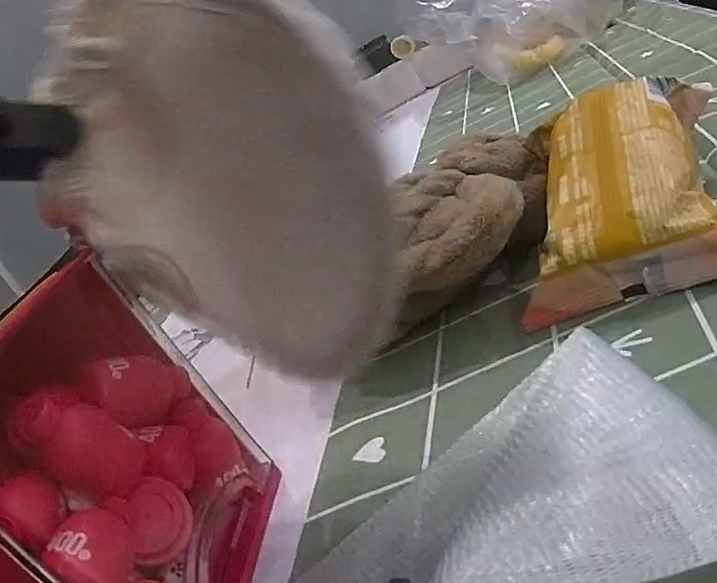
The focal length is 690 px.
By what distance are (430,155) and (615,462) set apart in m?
0.497

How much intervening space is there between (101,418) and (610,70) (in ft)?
1.539

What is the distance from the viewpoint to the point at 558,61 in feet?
2.172

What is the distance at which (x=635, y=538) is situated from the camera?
0.113 m

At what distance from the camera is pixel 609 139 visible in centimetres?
23.9

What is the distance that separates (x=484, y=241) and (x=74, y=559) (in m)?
0.187

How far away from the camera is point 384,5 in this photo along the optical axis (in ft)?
3.376

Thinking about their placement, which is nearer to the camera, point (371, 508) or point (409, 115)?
point (371, 508)

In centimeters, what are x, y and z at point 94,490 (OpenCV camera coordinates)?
(-8.0, 5.6, 19.3)

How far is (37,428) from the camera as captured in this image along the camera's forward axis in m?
0.184

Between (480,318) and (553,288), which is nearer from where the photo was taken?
(553,288)

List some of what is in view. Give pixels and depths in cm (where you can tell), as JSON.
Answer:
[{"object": "cream terry pouch", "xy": [250, 177]}, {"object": "bubble wrap", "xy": [575, 484], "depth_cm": 12.6}]

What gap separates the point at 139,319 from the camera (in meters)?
0.251

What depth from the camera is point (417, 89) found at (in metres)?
0.992

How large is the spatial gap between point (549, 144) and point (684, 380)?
0.133 m

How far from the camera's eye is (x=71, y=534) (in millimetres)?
172

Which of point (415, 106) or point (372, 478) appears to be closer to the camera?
point (372, 478)

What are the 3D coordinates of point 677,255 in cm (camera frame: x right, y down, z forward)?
(10.1, -1.5, 20.8)
